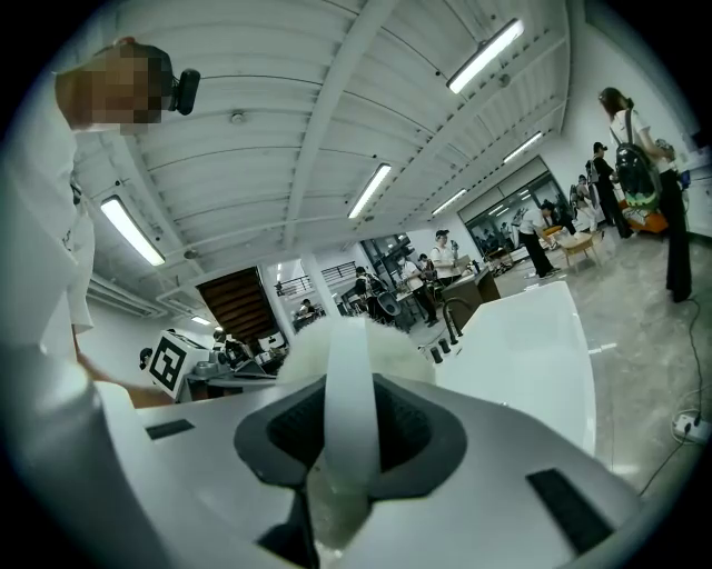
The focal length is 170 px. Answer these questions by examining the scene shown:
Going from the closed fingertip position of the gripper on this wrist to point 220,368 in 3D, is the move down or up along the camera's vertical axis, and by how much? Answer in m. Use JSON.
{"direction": "down", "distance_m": 0.065}

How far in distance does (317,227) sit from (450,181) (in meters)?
3.60

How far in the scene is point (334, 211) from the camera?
3092 mm

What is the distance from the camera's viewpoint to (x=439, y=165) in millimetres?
2787

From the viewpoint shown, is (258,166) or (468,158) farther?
(468,158)

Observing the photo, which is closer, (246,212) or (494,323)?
(494,323)

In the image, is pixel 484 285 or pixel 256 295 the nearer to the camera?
pixel 484 285

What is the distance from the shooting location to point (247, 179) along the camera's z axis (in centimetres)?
153.7

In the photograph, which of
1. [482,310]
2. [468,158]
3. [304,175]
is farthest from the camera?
[468,158]

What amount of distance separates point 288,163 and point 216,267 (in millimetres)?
2127

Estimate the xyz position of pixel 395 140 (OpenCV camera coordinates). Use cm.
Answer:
(55.5, -214.4, 190.7)

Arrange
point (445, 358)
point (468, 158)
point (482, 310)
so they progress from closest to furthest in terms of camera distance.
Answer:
point (445, 358), point (482, 310), point (468, 158)

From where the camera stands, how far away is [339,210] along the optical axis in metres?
3.13

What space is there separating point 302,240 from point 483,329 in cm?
342.7

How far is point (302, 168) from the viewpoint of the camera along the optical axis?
1.70 metres

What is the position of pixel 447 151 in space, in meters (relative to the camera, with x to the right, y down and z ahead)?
(1.714, -2.614, 2.408)

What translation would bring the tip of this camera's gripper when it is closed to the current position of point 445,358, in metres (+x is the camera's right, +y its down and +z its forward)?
(0.513, 0.334, 0.750)

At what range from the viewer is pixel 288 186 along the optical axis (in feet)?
6.49

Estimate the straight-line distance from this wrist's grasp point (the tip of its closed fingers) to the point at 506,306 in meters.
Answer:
1.46

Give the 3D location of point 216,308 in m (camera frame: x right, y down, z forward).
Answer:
(-3.042, 0.390, 3.033)

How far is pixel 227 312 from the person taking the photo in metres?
3.27

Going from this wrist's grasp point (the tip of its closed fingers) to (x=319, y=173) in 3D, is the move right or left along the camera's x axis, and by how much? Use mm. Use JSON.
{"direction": "left", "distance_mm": 500}

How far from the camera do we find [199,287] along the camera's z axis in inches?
102.49

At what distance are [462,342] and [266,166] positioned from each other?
98.01 inches

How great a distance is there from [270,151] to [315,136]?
1.645ft

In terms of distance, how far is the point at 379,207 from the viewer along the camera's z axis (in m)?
3.53

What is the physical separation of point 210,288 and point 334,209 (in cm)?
295.5
